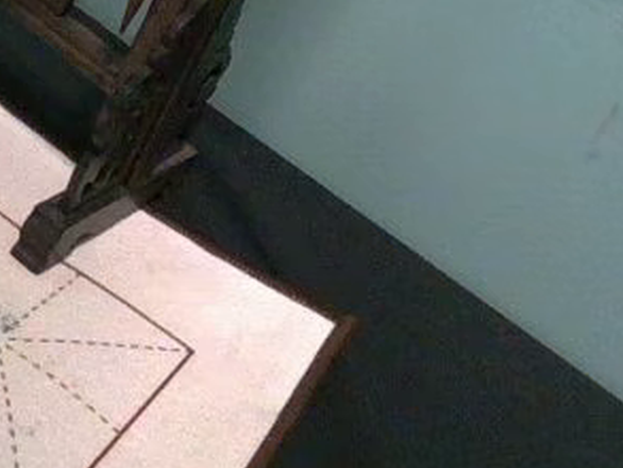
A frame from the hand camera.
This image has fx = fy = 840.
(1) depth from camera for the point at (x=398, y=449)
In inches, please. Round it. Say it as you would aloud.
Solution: Twelve inches.
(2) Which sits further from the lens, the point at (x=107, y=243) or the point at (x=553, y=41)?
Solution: The point at (x=553, y=41).
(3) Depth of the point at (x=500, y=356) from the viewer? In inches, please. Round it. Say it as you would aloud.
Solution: Sixteen inches.
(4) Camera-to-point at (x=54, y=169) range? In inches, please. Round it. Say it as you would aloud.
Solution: Thirteen inches.
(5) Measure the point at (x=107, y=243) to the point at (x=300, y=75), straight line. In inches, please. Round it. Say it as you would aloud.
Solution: Six inches.
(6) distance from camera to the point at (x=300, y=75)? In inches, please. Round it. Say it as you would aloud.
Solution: Sixteen inches.
